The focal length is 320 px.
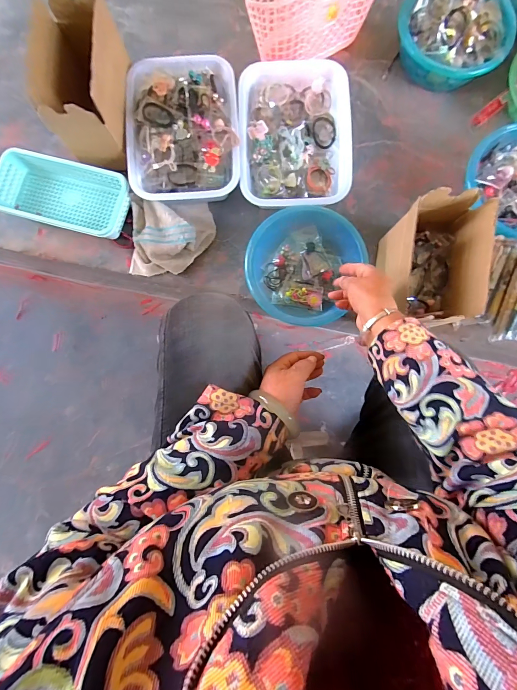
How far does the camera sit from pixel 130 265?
67.0cm

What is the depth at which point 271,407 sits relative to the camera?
1.206 feet

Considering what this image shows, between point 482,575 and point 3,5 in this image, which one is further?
point 3,5

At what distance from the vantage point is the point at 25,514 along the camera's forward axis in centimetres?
79.9

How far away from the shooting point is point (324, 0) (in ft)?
1.946

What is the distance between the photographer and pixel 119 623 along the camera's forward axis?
168 mm

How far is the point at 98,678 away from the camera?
0.149m

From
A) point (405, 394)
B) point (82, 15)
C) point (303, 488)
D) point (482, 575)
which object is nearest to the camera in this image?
point (482, 575)

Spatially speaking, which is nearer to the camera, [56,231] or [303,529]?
[303,529]

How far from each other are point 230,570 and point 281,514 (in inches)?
2.24

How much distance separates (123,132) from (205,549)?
2.324 ft

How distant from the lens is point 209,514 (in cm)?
24.1

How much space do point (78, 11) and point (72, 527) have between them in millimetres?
787

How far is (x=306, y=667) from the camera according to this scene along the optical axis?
0.431 feet

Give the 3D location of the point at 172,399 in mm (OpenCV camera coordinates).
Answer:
(-101, 65, 380)

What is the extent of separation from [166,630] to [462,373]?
0.336 meters

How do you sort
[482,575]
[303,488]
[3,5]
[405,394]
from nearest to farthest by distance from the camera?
[482,575] < [303,488] < [405,394] < [3,5]

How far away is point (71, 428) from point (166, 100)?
2.509 ft

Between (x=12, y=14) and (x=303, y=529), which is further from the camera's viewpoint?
(x=12, y=14)

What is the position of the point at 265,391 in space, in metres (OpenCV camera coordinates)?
(0.008, 0.055, 0.379)

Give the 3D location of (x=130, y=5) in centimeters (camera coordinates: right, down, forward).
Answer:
(-29.2, -77.1, 72.8)

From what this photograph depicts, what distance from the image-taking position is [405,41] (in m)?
0.651

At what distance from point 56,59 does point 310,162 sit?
481 millimetres
